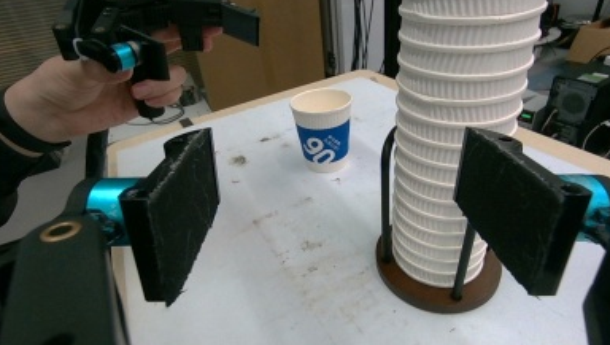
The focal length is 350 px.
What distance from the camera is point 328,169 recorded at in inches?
17.96

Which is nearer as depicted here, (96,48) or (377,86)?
(96,48)

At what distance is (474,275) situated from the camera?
0.911 feet

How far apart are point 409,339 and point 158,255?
24.0 centimetres

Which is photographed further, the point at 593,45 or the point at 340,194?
the point at 593,45

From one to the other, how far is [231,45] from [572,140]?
1.653 m

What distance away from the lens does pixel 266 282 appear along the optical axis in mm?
320

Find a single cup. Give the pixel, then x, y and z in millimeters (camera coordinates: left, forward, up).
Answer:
(323, 132), at (-22, 420, 48)

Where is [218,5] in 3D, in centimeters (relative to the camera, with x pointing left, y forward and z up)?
(6.9, 27.2, 13.2)

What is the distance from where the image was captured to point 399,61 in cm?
21.5

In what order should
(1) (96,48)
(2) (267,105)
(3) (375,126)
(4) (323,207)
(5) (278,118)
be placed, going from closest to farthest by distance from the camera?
(1) (96,48)
(4) (323,207)
(3) (375,126)
(5) (278,118)
(2) (267,105)

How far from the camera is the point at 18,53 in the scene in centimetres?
193.6

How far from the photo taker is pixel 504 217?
82 millimetres

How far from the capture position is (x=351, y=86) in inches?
28.23

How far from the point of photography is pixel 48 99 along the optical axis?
281mm

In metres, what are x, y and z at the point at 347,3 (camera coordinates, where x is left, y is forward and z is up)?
(-0.238, 1.926, 0.950)

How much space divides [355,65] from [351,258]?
1.244 m

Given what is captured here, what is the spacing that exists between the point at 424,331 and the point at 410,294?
0.028 metres
